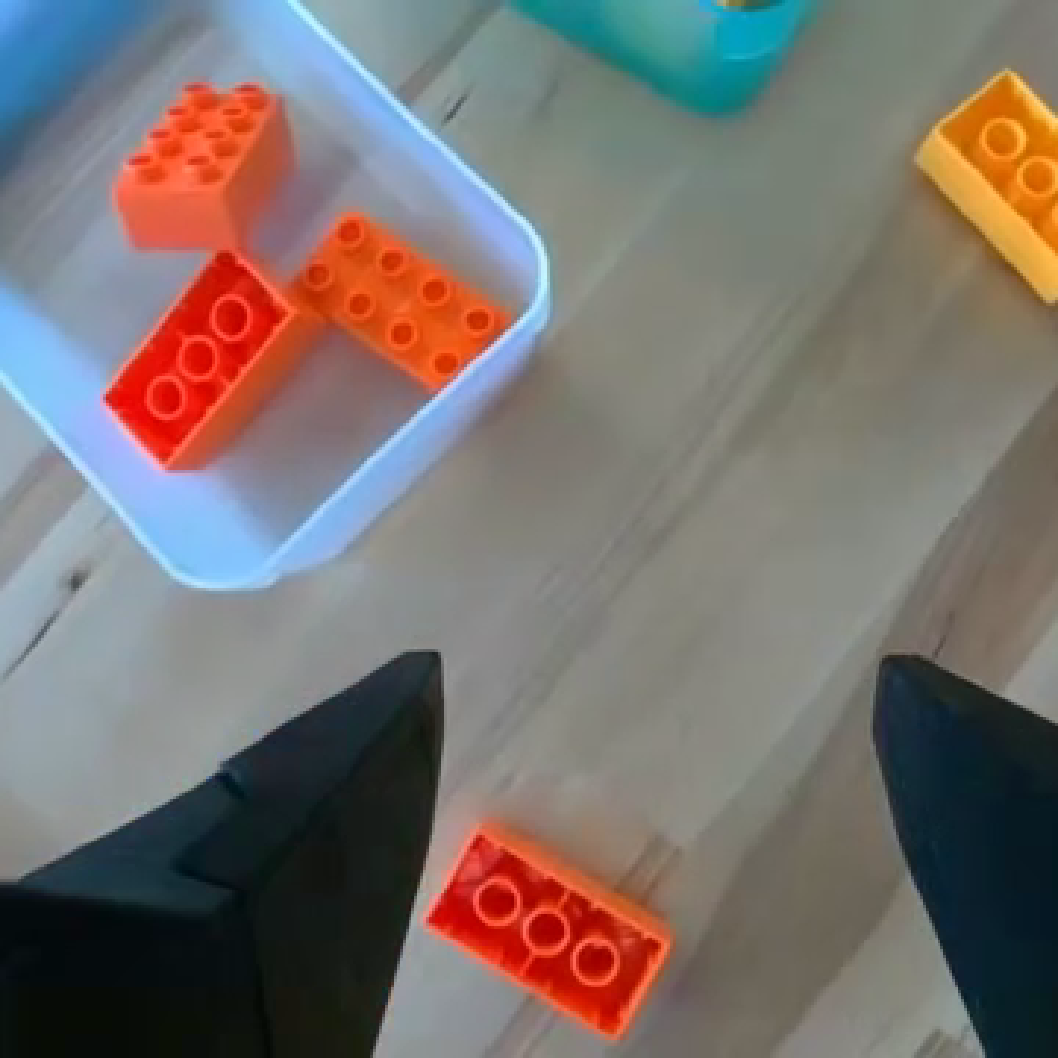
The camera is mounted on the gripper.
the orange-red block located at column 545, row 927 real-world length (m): 0.065
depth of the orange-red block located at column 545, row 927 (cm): 27.0
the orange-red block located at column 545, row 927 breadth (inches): 1.4
